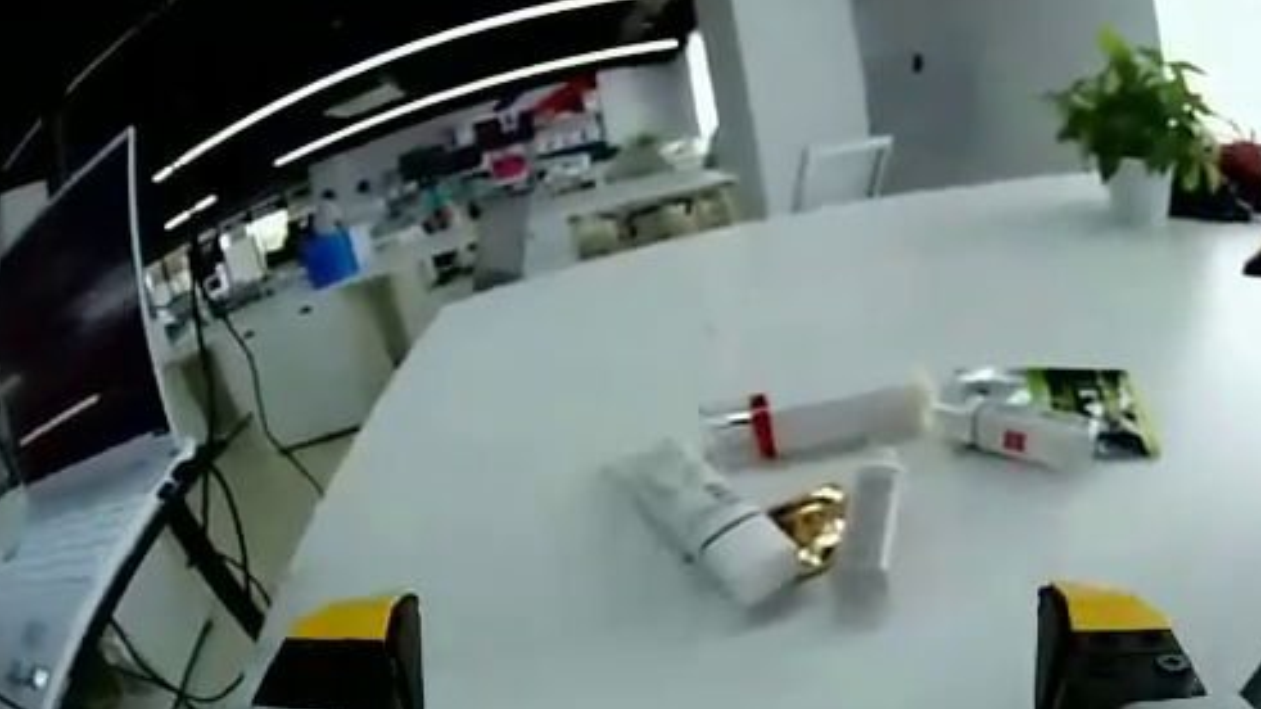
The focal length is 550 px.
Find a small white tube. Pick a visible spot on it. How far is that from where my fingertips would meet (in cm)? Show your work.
Where the fingertips would meet: at (702, 575), depth ≈ 12.4 cm
Small white tube: at (717, 530), depth ≈ 27.4 cm
Ahead = object depth - fingertip depth = 27.4 - 12.4 = 15.0 cm
Right of the fingertips ≈ 0.5 cm
Down from the fingertips ≈ 3.5 cm
Distance = √(ahead² + right² + down²) = √(15.0² + 0.5² + 3.5²) = 15.4 cm
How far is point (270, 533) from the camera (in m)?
1.568
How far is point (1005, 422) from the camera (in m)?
0.313
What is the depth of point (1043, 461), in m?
0.298
